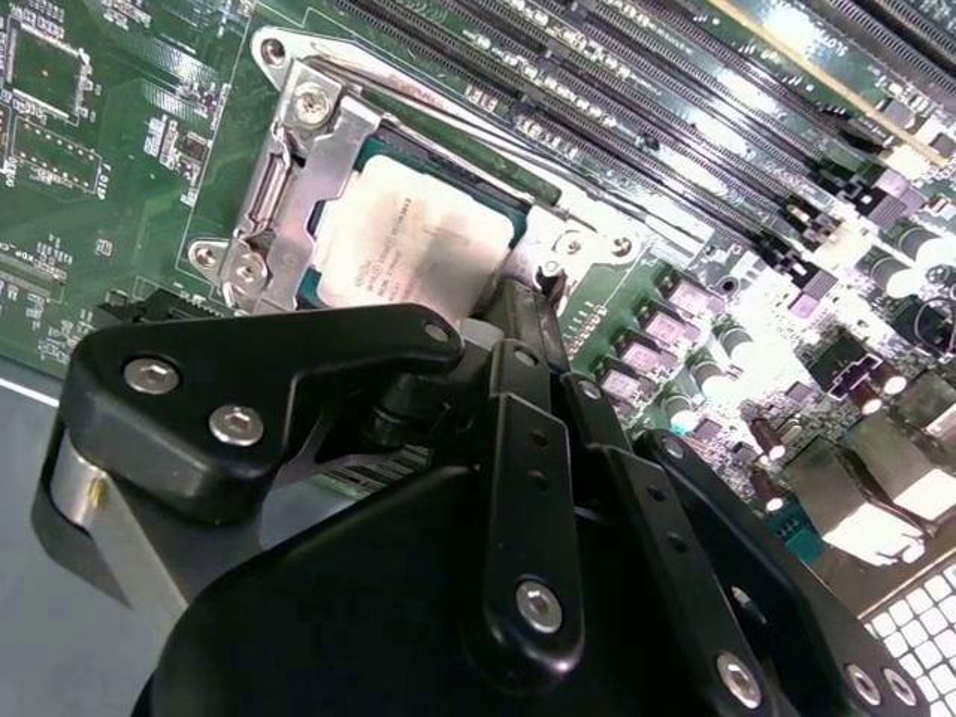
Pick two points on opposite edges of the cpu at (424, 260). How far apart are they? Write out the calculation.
Actual span ≈ 4.4 cm
Edge pixels: (324, 215), (483, 287)
Span in pixels = sqrt((483 - 324)^2 + (287 - 215)^2) = 175 px
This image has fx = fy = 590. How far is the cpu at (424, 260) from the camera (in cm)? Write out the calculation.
Distance = focal length * actual span / span in pixels = 590 * 4.4 / 175 = 14.8 cm
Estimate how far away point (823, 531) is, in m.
0.168
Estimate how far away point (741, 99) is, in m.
0.133
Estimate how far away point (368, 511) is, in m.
0.076
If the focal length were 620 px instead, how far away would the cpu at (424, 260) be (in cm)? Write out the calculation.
Distance = focal length * actual span / span in pixels = 620 * 4.4 / 175 = 15.6 cm
